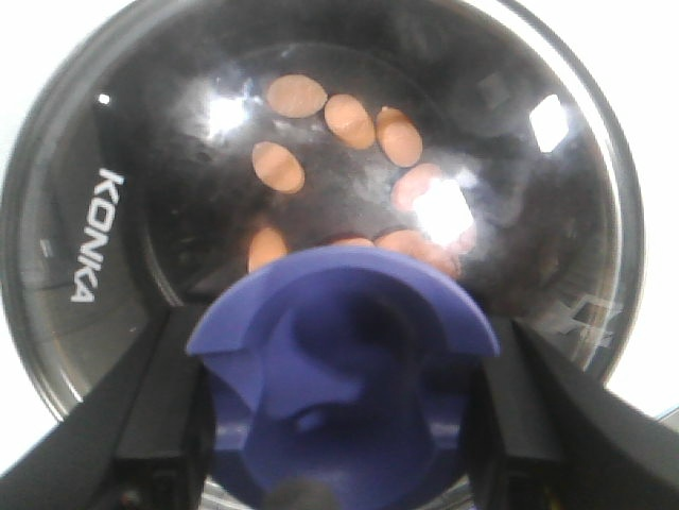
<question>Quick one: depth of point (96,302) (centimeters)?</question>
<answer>I'd estimate 17.1 cm.</answer>
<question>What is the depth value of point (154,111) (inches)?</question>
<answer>Somewhere near 7.7 in.</answer>
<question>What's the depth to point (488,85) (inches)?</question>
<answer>Looks like 7.2 in.</answer>
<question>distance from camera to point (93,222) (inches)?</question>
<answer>It's about 6.9 in away.</answer>
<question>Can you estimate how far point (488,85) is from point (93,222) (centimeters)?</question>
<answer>Roughly 14.3 cm.</answer>
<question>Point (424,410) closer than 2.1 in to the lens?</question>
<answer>no</answer>
